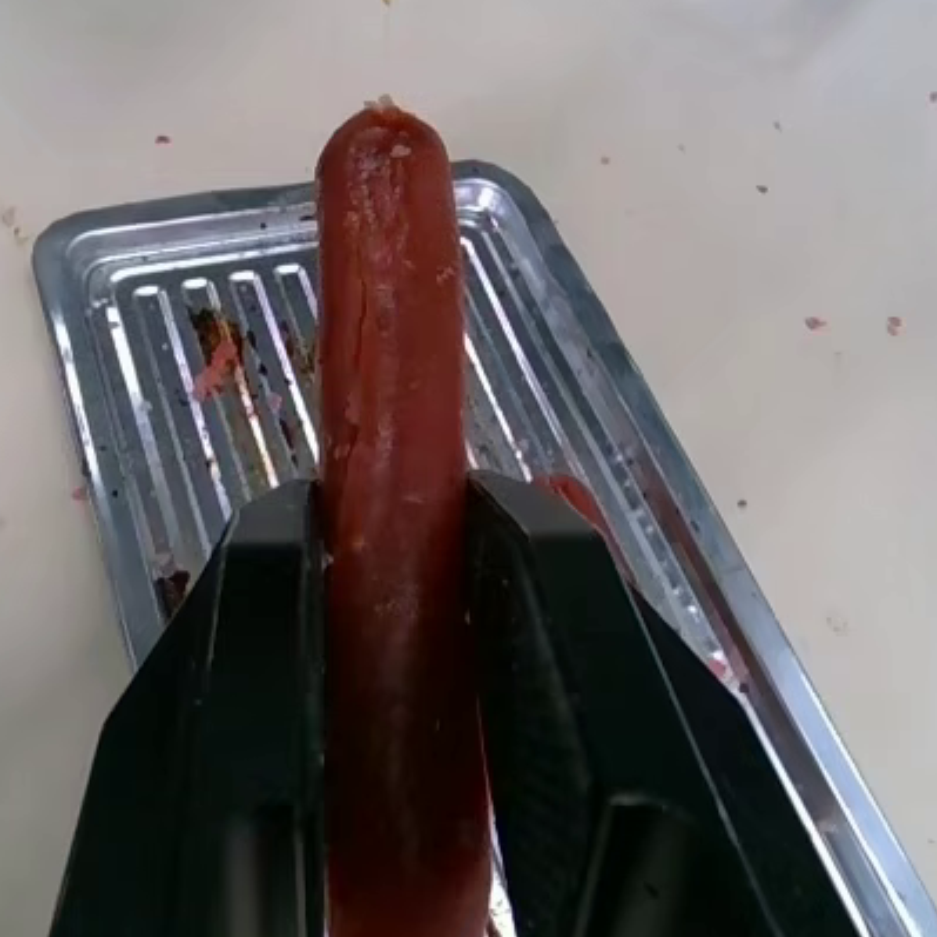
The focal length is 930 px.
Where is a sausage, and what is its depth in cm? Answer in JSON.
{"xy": [405, 776], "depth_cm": 8.2}
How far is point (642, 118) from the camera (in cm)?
30.8
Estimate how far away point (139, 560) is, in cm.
20.1
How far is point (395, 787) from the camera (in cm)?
8.2
